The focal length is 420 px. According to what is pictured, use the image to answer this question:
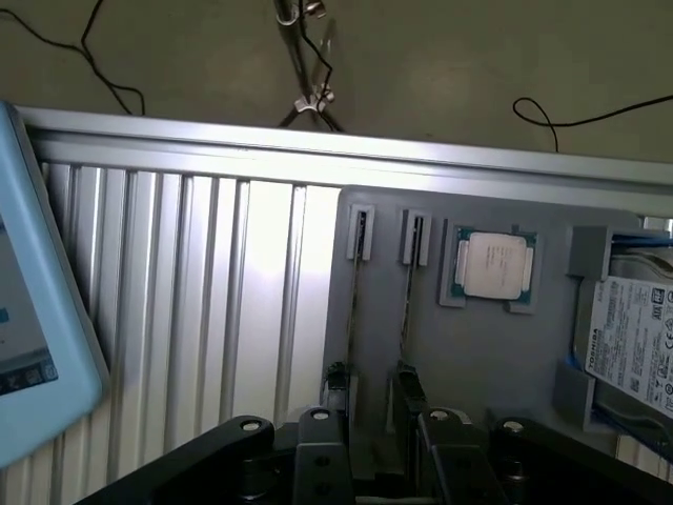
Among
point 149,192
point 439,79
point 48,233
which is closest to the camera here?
point 48,233

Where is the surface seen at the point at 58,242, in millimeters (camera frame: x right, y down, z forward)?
(-177, -9, 261)

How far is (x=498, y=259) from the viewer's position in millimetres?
267

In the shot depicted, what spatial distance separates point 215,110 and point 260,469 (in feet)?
3.79

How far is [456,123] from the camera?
1103 millimetres

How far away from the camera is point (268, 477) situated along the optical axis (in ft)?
0.32

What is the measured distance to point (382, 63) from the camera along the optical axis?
109.7cm

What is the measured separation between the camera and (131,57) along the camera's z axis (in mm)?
1112

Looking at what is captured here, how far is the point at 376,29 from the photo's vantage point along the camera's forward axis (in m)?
1.09

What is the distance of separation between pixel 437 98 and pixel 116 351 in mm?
1038

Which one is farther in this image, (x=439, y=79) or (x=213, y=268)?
(x=439, y=79)

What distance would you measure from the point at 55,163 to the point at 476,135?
3.387ft

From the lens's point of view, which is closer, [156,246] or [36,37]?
[156,246]

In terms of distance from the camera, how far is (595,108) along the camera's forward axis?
1.10m

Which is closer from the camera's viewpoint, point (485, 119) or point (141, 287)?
point (141, 287)

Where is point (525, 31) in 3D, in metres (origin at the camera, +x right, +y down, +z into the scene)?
(0.506, -0.604, 1.093)

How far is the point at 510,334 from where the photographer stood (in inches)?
11.10

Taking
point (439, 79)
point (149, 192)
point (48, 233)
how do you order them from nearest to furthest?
point (48, 233) < point (149, 192) < point (439, 79)

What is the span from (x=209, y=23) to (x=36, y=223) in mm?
1061

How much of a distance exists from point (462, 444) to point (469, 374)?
0.675ft

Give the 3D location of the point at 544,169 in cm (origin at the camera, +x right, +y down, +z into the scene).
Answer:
(14.4, -6.0, 28.4)

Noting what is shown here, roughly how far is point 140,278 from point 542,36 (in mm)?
1219

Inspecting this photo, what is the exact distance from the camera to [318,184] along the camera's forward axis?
0.944 feet
